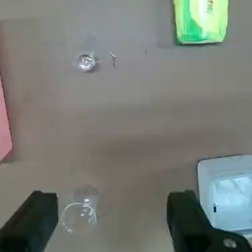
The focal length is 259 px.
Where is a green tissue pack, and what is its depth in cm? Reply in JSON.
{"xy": [201, 7], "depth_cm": 50.9}
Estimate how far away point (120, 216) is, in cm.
67.1
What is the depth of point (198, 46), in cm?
58.4
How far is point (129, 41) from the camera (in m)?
0.581
